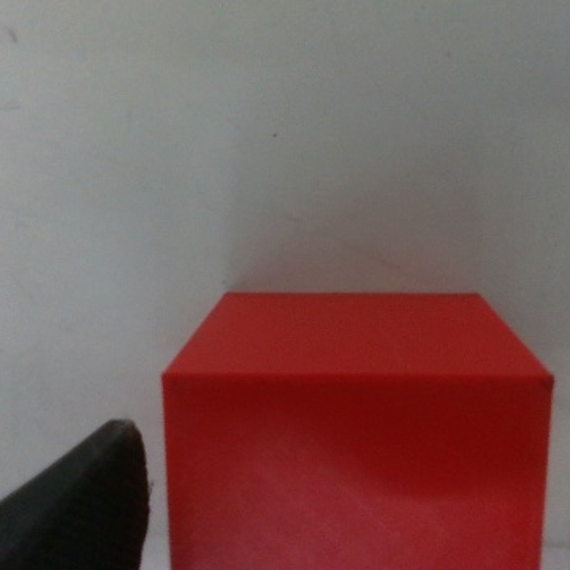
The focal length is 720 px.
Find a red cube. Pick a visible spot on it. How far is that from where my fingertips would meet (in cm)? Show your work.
Where the fingertips would meet: pixel (361, 474), depth ≈ 11.9 cm
Red cube: pixel (358, 436), depth ≈ 9.7 cm
Ahead = object depth - fingertip depth = 9.7 - 11.9 = -2.2 cm
Right of the fingertips ≈ -0.2 cm
Down from the fingertips ≈ -1.1 cm
Total distance = √(ahead² + right² + down²) = √((-2.2)² + (-0.2)² + (-1.1)²) = 2.5 cm
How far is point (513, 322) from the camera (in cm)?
15.1
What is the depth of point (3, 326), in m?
0.154
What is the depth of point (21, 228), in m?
0.148
